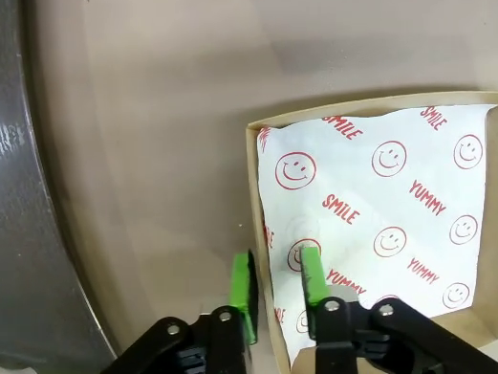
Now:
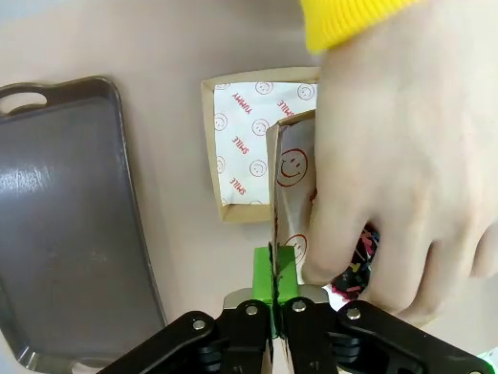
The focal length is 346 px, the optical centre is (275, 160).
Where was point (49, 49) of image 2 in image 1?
out of view
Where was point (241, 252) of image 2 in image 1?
[269, 97]
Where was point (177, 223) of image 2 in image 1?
[112, 29]
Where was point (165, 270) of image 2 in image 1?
[85, 156]
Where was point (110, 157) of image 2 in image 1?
out of view
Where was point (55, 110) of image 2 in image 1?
out of view
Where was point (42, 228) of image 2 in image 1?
out of view
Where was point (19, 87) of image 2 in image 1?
out of view
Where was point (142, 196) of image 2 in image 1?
out of view
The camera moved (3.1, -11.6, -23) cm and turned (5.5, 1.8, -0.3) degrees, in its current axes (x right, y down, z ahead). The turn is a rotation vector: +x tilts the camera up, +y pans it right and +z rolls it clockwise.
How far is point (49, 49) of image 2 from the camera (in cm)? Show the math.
In image 1: out of view, so can't triangulate
Depth by eye: about 32.8 cm
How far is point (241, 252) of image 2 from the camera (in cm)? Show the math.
In image 1: (269, 97)
Lens distortion: small
Without the rotation = (269, 97) rotated by (-5.5, -1.8, 0.3) degrees = (258, 131)
Disparity in y = 131 - 252 = -121 px
Pixels from centre = 131 - 160 = -29 px
Depth = (focal length * move down - pixels from centre * move ahead) / disparity = (346 * (-11.6) - (-29) * (-23)) / (-121) = (-4013.6 - 667) / (-121) = -4680.6 / (-121) = 38.7 cm
